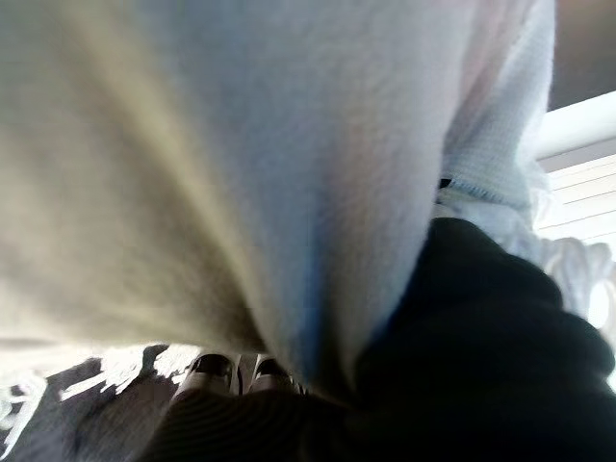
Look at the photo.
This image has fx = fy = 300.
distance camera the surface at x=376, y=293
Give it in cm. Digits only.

5

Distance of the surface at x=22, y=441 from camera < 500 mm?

Yes.

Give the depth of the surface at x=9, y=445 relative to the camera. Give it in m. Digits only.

0.28

